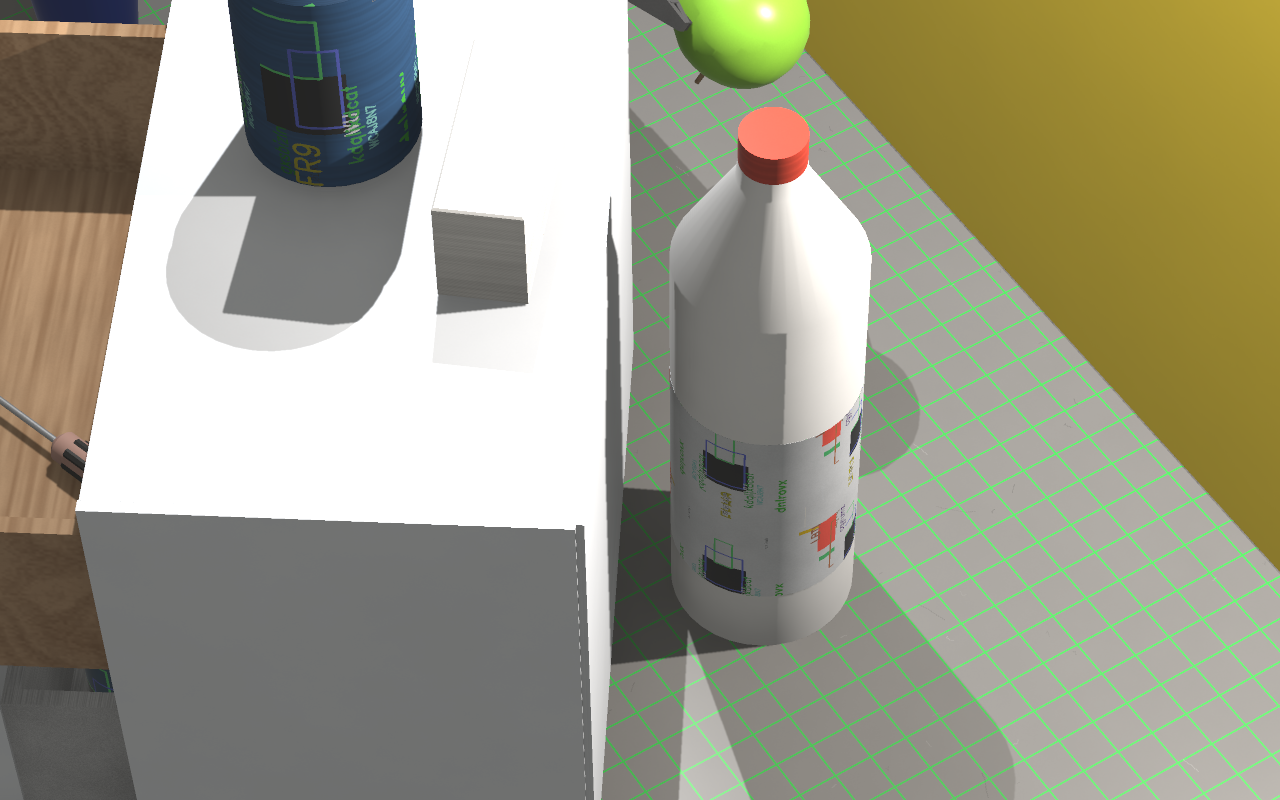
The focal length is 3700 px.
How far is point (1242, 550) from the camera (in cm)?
179.4
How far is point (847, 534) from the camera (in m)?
1.732
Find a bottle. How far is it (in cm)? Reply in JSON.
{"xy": [766, 392], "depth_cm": 161.2}
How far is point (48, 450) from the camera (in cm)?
166.8
